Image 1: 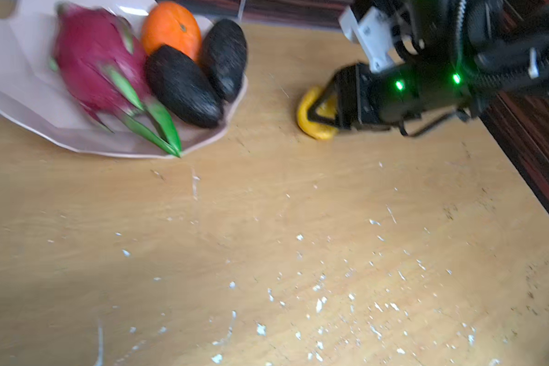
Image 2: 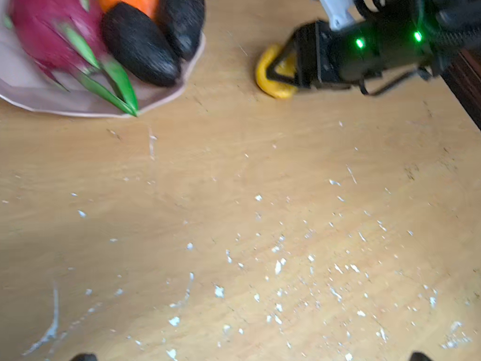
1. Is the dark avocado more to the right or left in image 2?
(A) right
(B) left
B
